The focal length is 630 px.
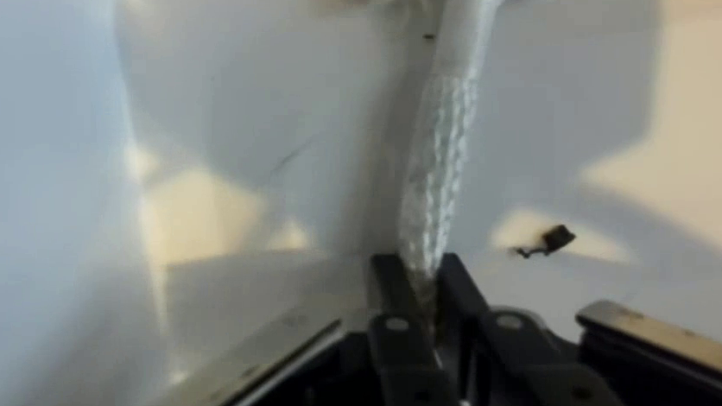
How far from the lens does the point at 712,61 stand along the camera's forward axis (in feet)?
0.580

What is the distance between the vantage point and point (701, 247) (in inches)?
7.22

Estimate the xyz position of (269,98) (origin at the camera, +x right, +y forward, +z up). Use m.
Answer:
(-0.024, 0.168, 0.028)

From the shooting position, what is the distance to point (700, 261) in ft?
0.604

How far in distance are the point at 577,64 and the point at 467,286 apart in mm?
68

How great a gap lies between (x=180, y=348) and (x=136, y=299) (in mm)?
21

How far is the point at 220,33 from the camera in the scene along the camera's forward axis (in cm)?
16.5

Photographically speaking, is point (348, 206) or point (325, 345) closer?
point (325, 345)

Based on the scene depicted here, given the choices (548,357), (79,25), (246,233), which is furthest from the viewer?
(246,233)

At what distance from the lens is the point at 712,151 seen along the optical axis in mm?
180

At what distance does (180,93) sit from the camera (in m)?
0.166

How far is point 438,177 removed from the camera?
0.528 feet

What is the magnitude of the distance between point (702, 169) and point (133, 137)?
6.06 inches

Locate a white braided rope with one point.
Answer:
(441, 137)

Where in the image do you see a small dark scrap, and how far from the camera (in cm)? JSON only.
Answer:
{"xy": [558, 238], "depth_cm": 17.7}

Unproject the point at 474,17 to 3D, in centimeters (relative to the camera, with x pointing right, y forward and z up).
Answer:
(2.7, 15.9, 4.5)

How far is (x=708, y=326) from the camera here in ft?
0.616

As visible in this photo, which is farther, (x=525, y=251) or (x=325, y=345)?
(x=525, y=251)

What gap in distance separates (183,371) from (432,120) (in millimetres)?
101
